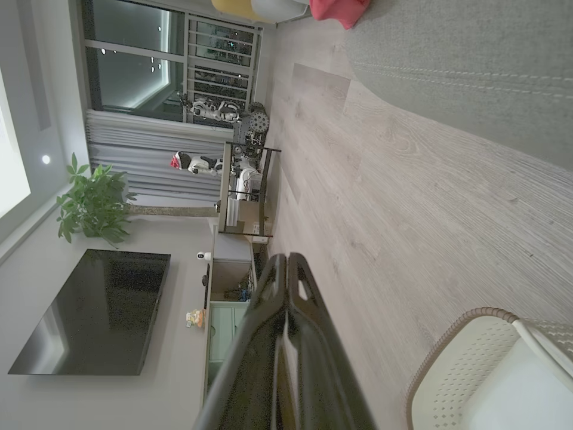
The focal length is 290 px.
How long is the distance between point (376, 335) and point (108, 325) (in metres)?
2.139

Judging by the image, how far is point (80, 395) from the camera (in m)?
1.837

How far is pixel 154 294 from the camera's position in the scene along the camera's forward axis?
8.269 ft

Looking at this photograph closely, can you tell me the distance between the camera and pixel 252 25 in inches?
138.02

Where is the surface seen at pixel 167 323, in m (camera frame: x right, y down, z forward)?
(-0.930, 0.854, 2.324)

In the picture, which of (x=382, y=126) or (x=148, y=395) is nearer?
(x=382, y=126)

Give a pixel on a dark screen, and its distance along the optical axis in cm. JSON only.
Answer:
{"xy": [94, 310], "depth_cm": 234.0}

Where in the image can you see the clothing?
(338, 9)

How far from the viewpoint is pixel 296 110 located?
2.101m

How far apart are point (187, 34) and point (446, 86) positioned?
4.034 metres

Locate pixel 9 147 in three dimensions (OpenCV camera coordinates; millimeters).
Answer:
(-2877, -697, 2995)

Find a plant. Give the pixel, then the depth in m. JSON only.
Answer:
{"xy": [94, 206], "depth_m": 3.415}

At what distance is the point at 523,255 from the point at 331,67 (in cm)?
127.9

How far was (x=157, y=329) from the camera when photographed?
7.459 feet

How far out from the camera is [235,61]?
3727mm

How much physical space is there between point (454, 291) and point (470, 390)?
0.650 ft

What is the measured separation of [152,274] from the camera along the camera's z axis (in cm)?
273.2

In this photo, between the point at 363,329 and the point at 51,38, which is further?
the point at 51,38

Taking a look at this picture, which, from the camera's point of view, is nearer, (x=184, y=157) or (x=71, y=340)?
(x=71, y=340)

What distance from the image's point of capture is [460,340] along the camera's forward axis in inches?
17.41
